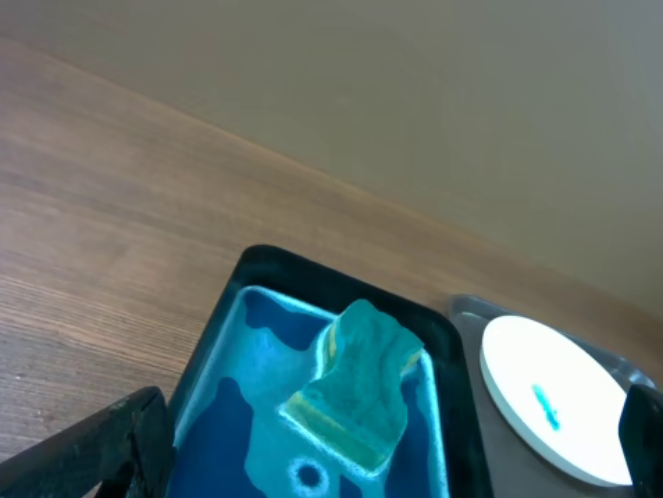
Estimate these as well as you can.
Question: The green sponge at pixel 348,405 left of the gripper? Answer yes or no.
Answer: Yes.

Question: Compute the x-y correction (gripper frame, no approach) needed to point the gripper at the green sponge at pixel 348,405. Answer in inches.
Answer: left 1.2, down 5.5

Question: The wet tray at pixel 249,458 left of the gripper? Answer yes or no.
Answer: Yes.

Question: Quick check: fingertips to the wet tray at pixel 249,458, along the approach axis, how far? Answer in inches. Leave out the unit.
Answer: 3.9

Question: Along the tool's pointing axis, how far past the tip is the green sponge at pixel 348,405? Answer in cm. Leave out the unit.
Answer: 14.2

